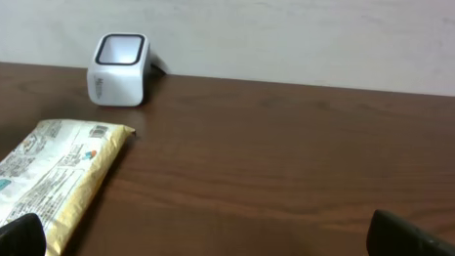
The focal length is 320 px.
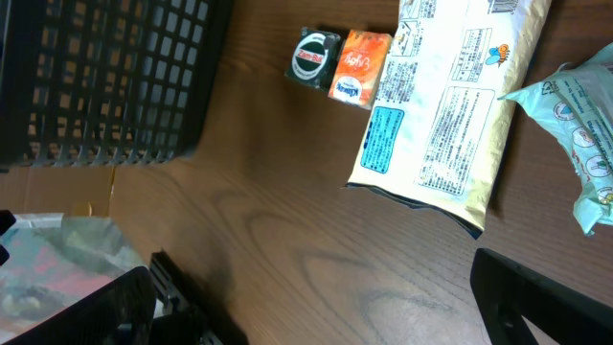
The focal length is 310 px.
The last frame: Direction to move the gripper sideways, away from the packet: left.
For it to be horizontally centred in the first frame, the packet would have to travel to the right.
